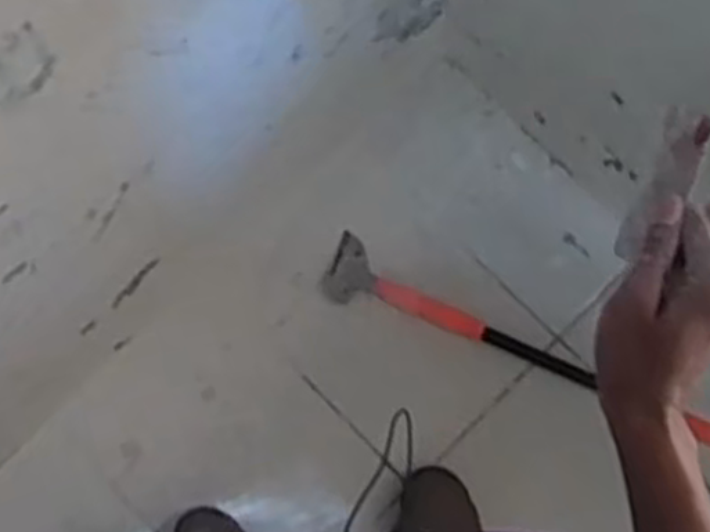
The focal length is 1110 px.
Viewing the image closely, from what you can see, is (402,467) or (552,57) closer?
(552,57)

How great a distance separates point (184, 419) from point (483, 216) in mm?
520

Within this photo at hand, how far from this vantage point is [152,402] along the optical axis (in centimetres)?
159.0

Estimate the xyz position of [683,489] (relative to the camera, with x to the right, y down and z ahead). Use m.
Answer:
(0.181, 0.124, 0.610)

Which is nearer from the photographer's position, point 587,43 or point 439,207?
point 587,43

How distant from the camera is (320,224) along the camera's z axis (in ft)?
5.33

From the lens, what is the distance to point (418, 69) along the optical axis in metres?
1.65

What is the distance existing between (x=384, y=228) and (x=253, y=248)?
0.19 m

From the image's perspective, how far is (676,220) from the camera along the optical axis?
0.64 m

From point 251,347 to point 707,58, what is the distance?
0.81 meters

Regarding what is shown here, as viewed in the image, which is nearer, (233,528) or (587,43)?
(587,43)

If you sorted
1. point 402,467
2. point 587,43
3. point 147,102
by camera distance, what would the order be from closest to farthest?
point 147,102
point 587,43
point 402,467

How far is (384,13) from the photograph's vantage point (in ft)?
4.57

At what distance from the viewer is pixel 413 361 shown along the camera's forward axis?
1.61 meters

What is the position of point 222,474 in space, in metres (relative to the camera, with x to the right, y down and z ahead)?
(-0.189, 0.298, 1.609)

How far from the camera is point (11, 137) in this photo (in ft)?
3.13

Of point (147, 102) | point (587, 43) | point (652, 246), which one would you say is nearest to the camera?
point (652, 246)

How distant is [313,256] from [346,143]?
17.5 cm

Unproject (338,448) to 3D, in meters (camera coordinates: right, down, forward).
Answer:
(-0.023, 0.261, 1.599)

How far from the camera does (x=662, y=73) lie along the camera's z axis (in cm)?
113.1

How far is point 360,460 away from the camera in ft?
5.23

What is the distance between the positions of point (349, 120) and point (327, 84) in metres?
0.06

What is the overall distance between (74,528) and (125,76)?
0.81 meters
